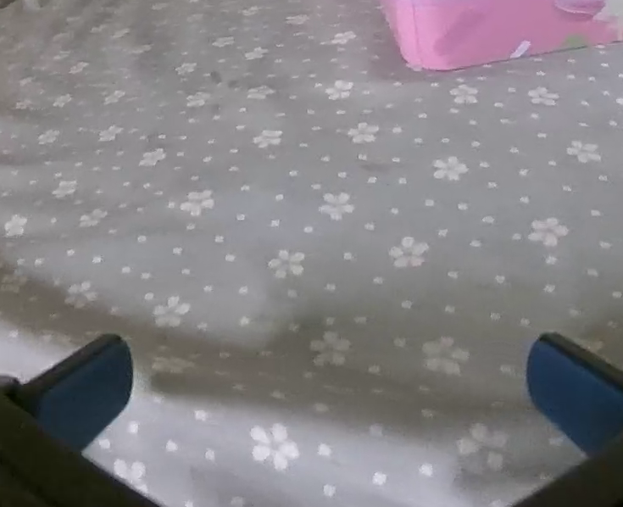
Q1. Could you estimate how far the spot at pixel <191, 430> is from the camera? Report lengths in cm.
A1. ~15.9 cm

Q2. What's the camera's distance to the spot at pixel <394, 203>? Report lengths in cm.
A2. ~20.7 cm

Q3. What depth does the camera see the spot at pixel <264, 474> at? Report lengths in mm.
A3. ~149 mm

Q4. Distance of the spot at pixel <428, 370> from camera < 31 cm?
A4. Yes

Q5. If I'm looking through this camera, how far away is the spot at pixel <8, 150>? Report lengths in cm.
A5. ~28.7 cm

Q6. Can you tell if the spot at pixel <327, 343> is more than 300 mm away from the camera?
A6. No

